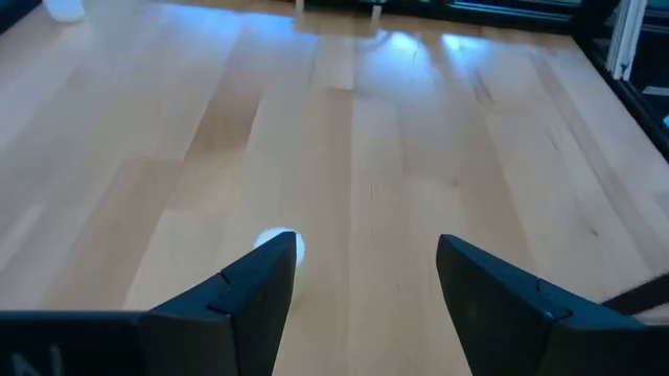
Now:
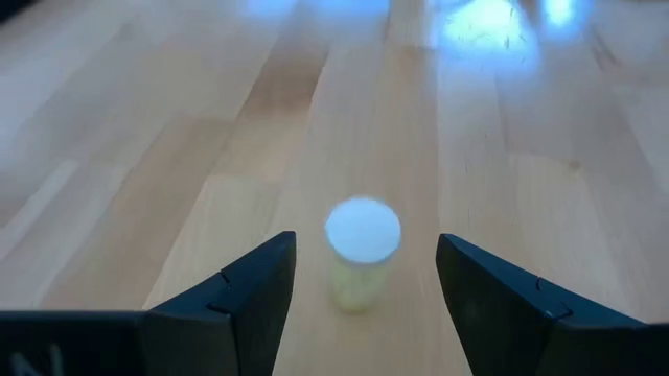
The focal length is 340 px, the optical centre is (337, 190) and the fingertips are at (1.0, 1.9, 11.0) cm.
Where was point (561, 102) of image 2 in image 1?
[448, 132]
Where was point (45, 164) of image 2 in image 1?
[13, 207]
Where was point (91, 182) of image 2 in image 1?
[59, 221]
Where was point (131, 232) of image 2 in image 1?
[98, 263]
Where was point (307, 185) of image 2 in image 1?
[244, 214]
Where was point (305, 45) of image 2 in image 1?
[241, 90]
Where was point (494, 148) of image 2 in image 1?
[395, 173]
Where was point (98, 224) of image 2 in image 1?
[69, 257]
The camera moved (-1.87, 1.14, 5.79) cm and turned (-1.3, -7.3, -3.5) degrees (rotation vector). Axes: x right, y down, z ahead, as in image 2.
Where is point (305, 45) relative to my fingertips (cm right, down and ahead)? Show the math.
Match in image 1: (241, 90)
Lens distortion: small
Corrected for the turn = (241, 90) rotated by (1.3, 7.3, 3.5) degrees = (292, 80)
Parallax in y = 80 − 45 = 35 px
Pixels from centre = 80 − 190 = -110 px
Depth = (focal length × move down − pixels from centre × move ahead) ÷ parallax = (340 × 1.14 − (-110) × 5.79) ÷ 35 = (387.6 − (-636.9)) ÷ 35 = 1024.5 ÷ 35 = 29.3 cm
Right of the camera ≈ -2.7 cm
Down from the camera ≈ -12.7 cm
From the fingertips = (right, down, depth) − fingertips = (-2.7, -12.7, 29.3) − (1.0, 1.9, 11.0) = (-3.7, -14.6, 18.3) cm
Is that point where the fingertips would close? no
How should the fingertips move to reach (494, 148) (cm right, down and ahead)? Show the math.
Match in image 1: (395, 173)
Lens distortion: small
Corrected for the turn = (395, 173) rotated by (1.3, 7.3, 3.5) degrees = (442, 170)
Parallax in x = 442 − 494 = -52 px
Pixels from centre = 442 − 337 = 105 px
Depth = (focal length × move right − pixels from centre × move ahead) ÷ parallax = (340 × (-1.87) − 105 × 5.79) ÷ (-52) = (-635.8 − 607.95) ÷ (-52) = -1243.75 ÷ (-52) = 23.9 cm
Right of the camera = (x − centre x) × depth ÷ focal length = (494 − 337) × 23.9 ÷ 340 = 11.0 cm
Down from the camera = (y − centre y) × depth ÷ focal length = (148 − 190) × 23.9 ÷ 340 = -3.0 cm
From the fingertips = (right, down, depth) − fingertips = (11.0, -3.0, 23.9) − (1.0, 1.9, 11.0) = (10.0, -4.9, 12.9) cm
Is that point where the fingertips would close? no
